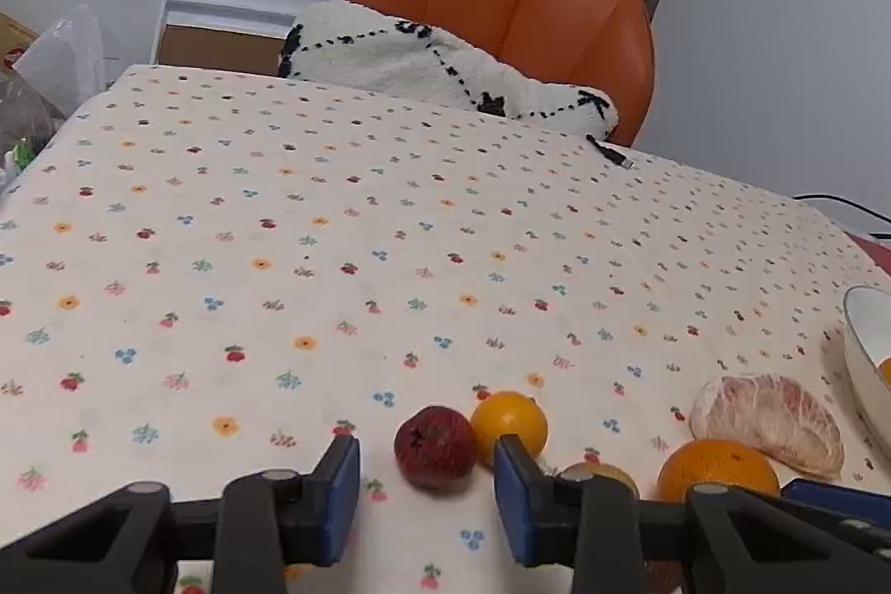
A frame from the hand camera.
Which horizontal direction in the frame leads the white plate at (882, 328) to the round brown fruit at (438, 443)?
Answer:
left
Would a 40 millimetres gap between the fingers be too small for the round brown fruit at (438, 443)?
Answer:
No
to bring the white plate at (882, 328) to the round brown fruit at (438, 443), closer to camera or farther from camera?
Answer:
closer
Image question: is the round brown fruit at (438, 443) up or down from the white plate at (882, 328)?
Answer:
down
